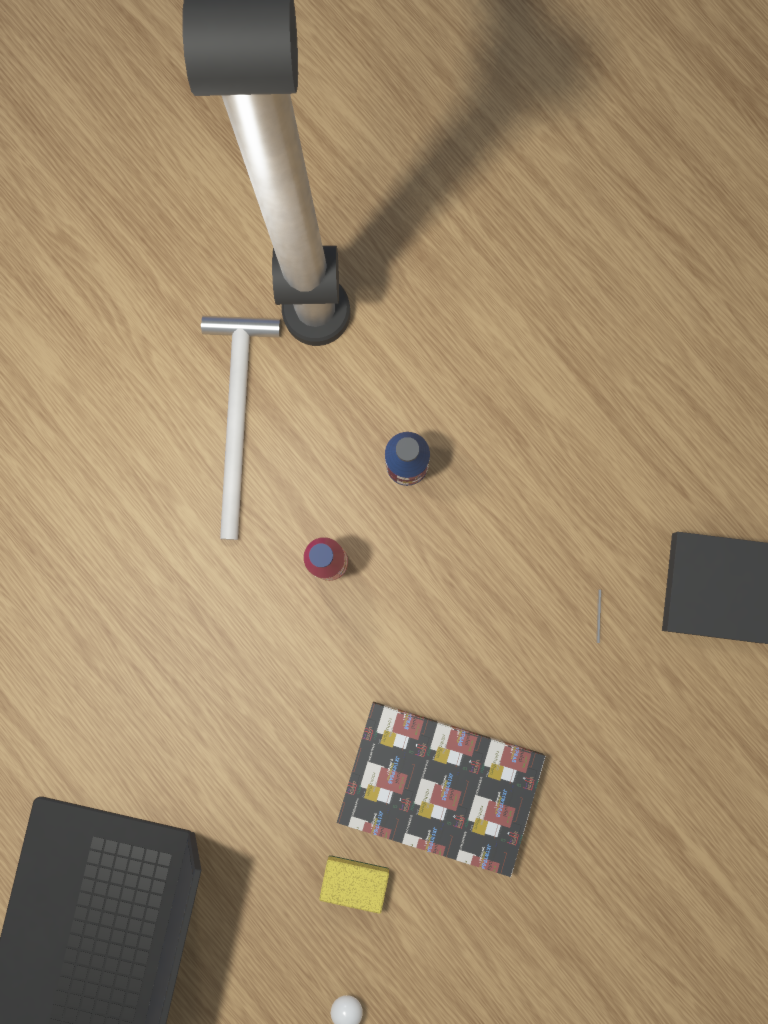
A straight line from the book seen at column 441, row 789 to the laptop seen at column 96, row 918 would be 50 centimeters long.
The camera sees the bottle seen at column 325, row 559 at a depth of 150 centimeters.
The camera depth at the spot at column 475, row 862 is 160 centimeters.
The depth of the laptop seen at column 96, row 918 is 162 centimeters.
The book seen at column 441, row 789 appears at a camera distance of 160 centimeters.
The actual distance between the bottle seen at column 325, row 559 and the spot at column 162, row 544 is close to 30 centimeters.
